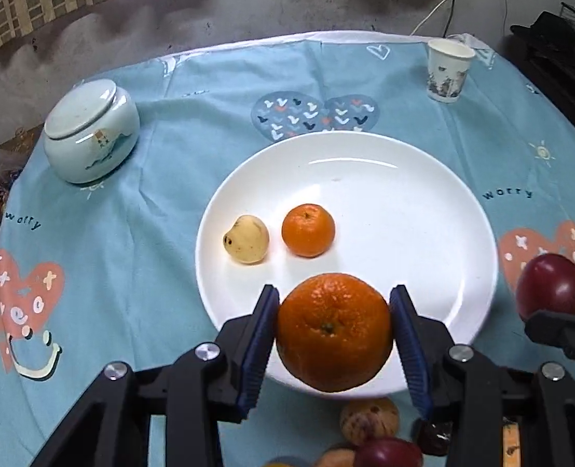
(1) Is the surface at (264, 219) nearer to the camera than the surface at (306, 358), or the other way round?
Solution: The surface at (306, 358)
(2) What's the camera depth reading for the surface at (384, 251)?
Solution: 27.2 cm
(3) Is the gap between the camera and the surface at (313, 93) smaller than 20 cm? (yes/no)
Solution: No
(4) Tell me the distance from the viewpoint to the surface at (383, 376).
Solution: 20.1 cm
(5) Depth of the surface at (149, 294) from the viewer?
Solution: 26.4 cm
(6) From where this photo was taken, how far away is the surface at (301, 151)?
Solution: 31.7 cm
